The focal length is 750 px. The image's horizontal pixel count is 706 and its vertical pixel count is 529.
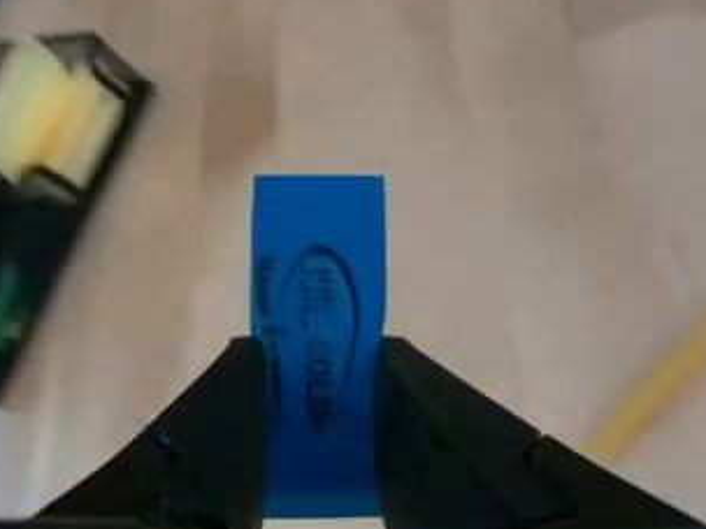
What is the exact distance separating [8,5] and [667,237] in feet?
1.786

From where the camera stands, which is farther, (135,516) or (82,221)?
(82,221)

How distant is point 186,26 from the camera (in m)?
0.452

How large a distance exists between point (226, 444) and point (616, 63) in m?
0.276

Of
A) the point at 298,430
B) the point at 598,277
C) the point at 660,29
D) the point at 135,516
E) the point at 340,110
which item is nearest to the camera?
the point at 135,516

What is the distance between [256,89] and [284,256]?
299 millimetres

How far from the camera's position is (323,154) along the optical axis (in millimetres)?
353

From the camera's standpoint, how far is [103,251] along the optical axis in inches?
15.51

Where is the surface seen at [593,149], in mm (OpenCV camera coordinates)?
(88, -43, 293)

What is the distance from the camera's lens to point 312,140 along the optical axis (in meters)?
0.361

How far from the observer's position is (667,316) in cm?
25.5

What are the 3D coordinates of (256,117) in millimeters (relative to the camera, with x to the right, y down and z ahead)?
(-51, -76, 385)

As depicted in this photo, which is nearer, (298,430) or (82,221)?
(298,430)

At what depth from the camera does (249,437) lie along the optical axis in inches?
3.14

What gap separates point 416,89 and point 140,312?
169 millimetres

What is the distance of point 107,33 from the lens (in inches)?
19.36

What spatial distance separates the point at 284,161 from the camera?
14.27 inches
